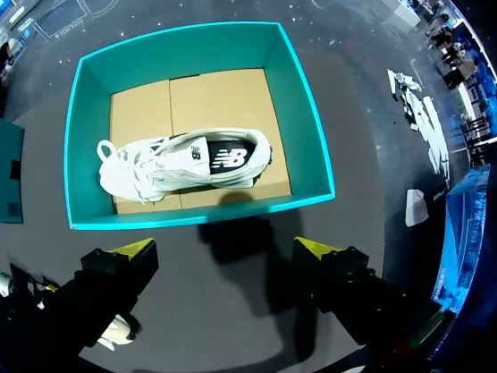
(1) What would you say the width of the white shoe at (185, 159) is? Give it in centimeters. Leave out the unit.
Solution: 7.5
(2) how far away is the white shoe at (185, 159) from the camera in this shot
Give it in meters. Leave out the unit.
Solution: 0.251
